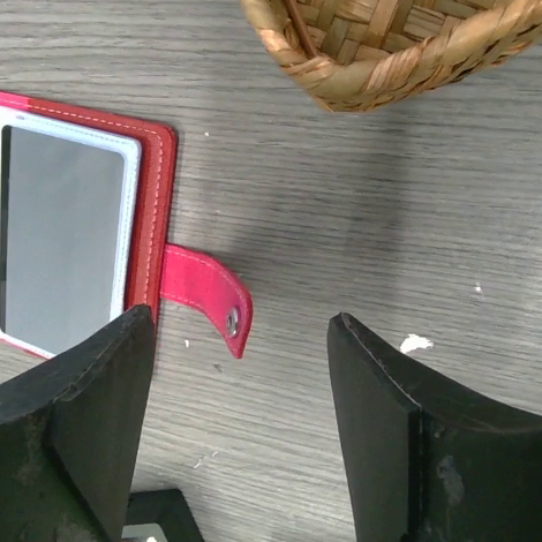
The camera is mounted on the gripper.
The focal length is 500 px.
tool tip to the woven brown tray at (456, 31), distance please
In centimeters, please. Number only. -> 9.5
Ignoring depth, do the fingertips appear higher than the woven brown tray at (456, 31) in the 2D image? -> no
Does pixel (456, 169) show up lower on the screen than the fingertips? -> no
